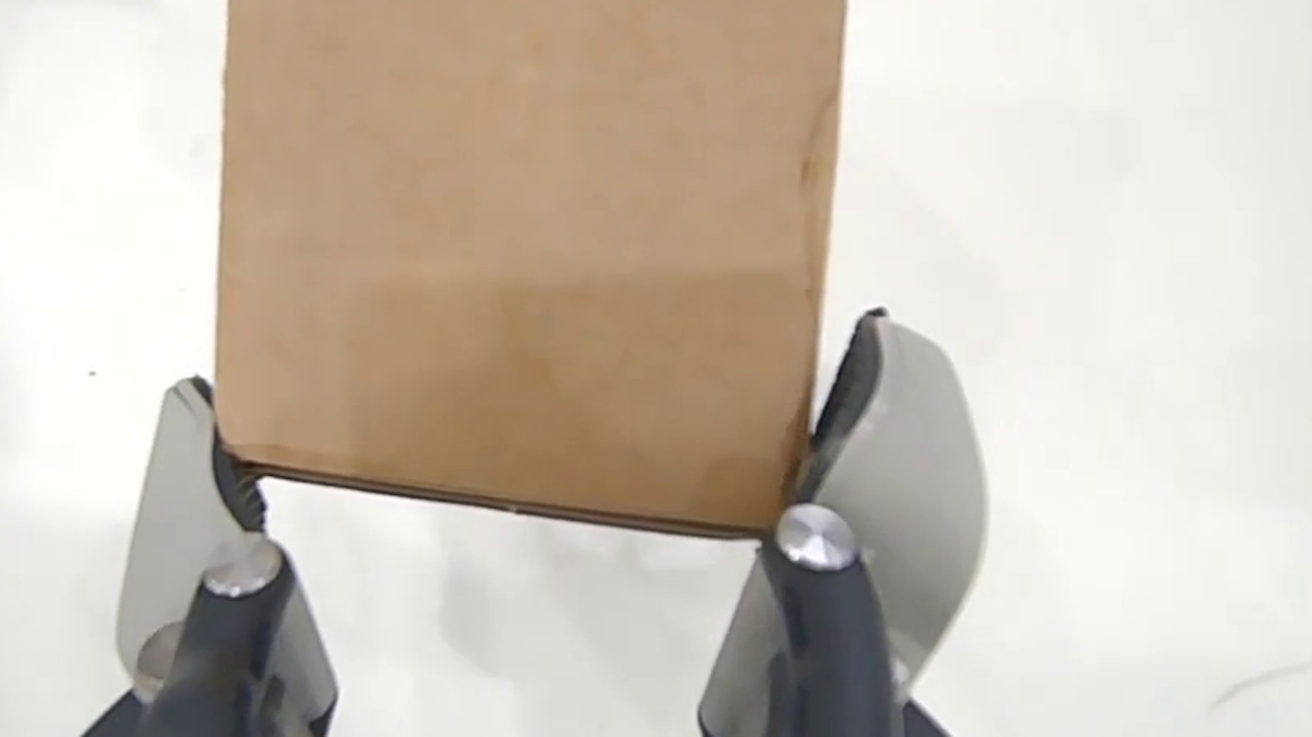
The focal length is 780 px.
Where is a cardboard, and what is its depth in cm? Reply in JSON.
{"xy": [532, 115], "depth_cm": 9.1}
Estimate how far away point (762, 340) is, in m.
0.09
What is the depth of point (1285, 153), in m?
0.15
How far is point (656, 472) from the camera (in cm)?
9.2
